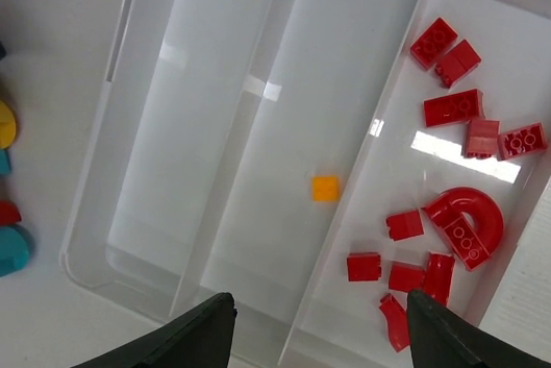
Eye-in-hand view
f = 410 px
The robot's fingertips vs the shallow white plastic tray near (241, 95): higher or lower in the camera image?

lower

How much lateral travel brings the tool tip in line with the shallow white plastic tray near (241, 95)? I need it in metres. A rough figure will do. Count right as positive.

-0.06

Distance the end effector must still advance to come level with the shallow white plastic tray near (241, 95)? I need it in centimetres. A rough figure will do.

17

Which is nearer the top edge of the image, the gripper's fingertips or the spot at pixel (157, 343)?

the gripper's fingertips

